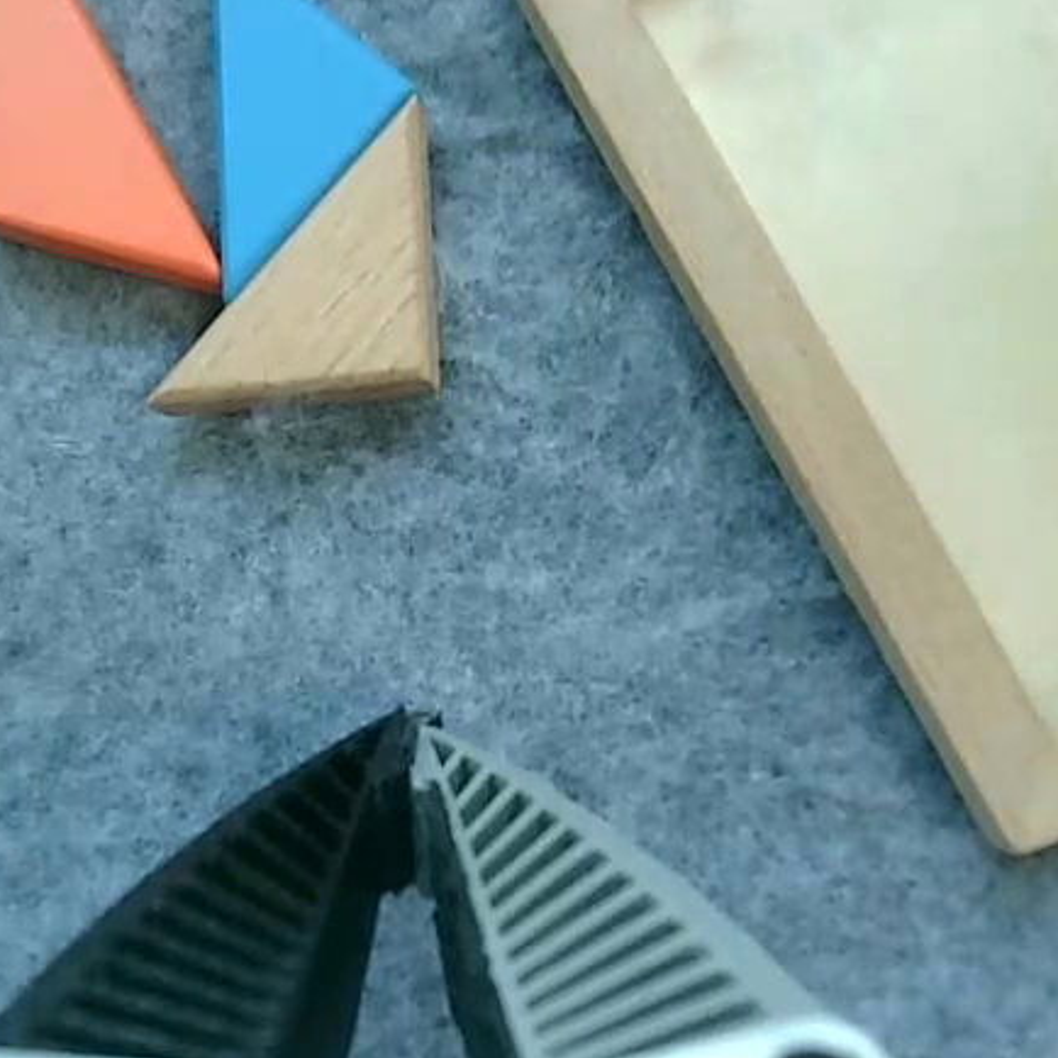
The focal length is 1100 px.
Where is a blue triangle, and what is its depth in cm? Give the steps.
Position in the image: (310, 93)
Edges: (218, 145), (371, 141)
Span in the image = sqrt((371 - 218)**2 + (145 - 141)**2) = 153 px
Actual span ~ 1.8 cm
Distance = focal length * actual span / span in the image = 1100 * 1.8 / 153 = 12.9 cm
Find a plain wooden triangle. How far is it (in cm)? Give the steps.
Position in the image: (337, 318)
Edges: (280, 250), (436, 386)
Span in the image = sqrt((436 - 280)**2 + (386 - 250)**2) = 207 px
Actual span ~ 2.4 cm
Distance = focal length * actual span / span in the image = 1100 * 2.4 / 207 = 12.8 cm
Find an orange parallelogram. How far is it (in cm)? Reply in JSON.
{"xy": [45, 149], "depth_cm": 13.2}
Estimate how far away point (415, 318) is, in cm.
12.6
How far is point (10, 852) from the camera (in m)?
0.137
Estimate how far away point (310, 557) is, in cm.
13.5
